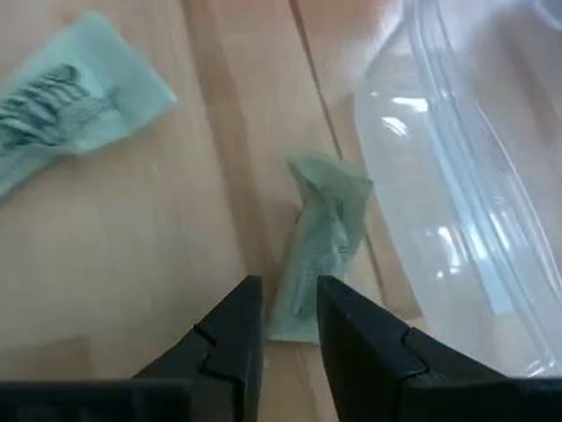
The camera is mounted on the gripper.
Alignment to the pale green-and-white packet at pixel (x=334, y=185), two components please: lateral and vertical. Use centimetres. The horizontal and vertical correction to target the pale green-and-white packet at pixel (x=334, y=185) is 1.2 cm right and 2.3 cm up.
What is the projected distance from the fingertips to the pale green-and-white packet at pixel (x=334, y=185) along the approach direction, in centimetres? Counting only the direction the gripper points, the pale green-and-white packet at pixel (x=334, y=185) is ahead of the jaw tips by 2.8 cm.
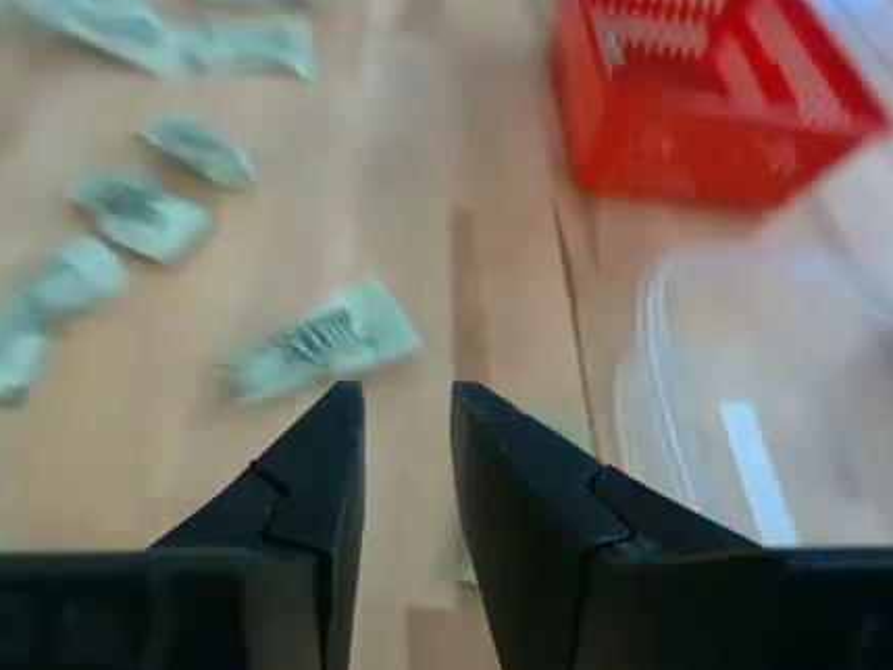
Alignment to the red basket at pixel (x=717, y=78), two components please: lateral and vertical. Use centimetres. The horizontal and vertical correction to target the red basket is 17.6 cm right and 4.2 cm up.
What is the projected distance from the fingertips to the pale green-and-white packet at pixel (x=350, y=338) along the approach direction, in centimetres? Counting only the direction the gripper points, the pale green-and-white packet at pixel (x=350, y=338) is ahead of the jaw tips by 10.1 cm.
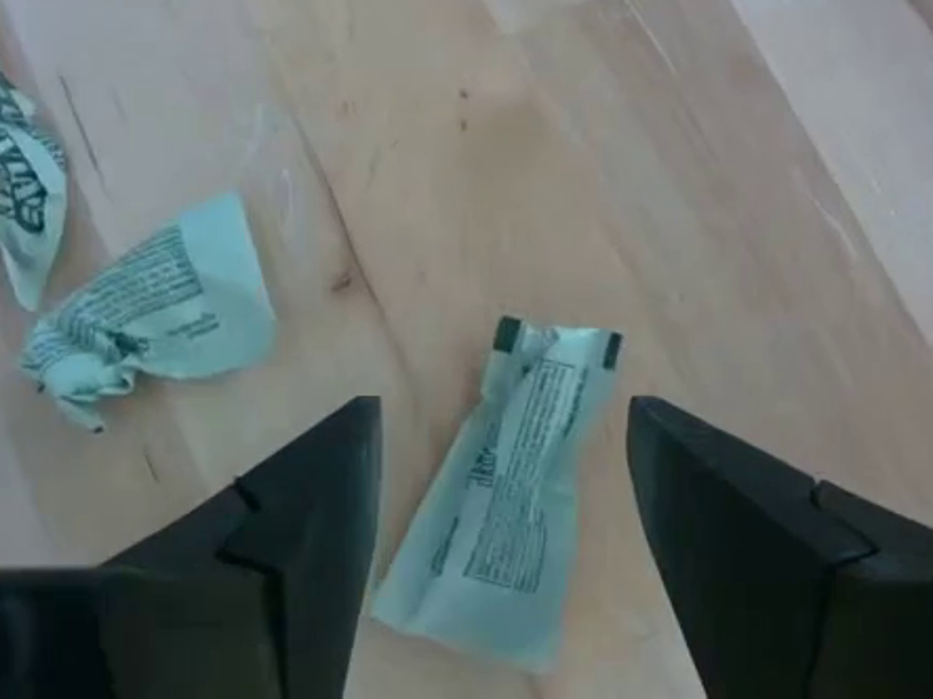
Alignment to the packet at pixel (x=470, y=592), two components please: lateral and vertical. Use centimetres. The horizontal and vertical correction to target the packet at pixel (x=470, y=592) is 0.8 cm left and 3.1 cm down.
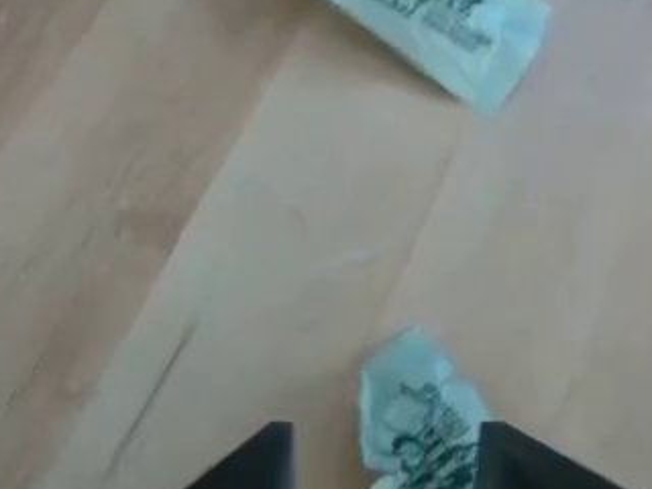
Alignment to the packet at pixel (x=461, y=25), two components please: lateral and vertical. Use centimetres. The horizontal and vertical correction to target the packet at pixel (x=461, y=25) is 1.7 cm right and 7.1 cm up.
